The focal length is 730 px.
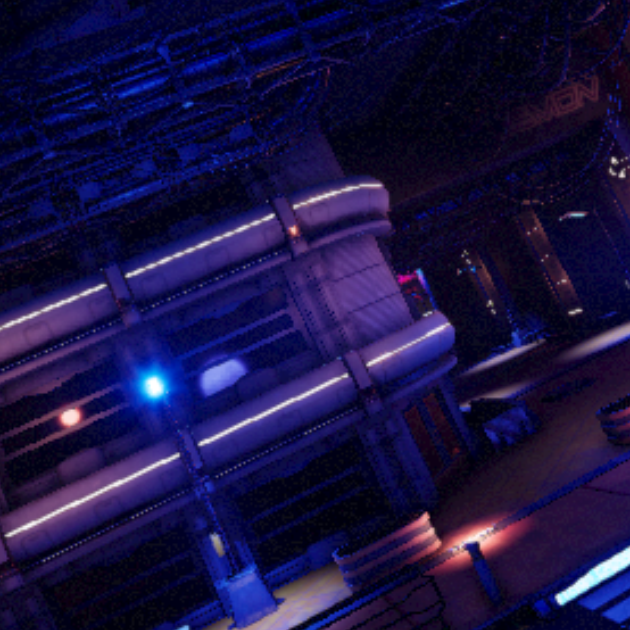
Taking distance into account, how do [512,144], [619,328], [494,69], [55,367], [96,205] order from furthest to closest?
1. [619,328]
2. [512,144]
3. [494,69]
4. [55,367]
5. [96,205]

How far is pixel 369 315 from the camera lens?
21.0 metres

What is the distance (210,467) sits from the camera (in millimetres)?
18665

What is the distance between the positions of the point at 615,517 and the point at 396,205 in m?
18.8

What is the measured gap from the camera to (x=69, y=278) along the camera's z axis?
63.9ft

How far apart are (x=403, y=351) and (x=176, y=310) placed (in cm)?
627

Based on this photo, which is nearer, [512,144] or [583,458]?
[583,458]

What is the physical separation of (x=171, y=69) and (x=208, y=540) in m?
12.0

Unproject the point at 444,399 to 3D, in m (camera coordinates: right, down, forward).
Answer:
(4.01, 2.53, 23.18)

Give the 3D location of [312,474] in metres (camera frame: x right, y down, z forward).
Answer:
(-0.10, 4.24, 20.18)

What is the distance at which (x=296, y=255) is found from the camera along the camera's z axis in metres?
19.7

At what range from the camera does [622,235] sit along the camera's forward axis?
118 ft

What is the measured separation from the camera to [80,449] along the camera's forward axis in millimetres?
19198

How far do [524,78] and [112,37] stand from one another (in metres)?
14.0

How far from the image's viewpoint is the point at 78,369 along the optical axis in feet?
63.3

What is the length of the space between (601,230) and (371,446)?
2301 centimetres

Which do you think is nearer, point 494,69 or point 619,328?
point 494,69

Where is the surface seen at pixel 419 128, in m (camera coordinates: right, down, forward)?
(4.28, -7.81, 29.75)

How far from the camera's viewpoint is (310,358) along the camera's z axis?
20.4 m

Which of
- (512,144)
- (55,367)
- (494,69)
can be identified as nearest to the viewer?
(55,367)

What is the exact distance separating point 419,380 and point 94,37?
39.7 feet

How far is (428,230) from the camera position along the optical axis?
35010 millimetres
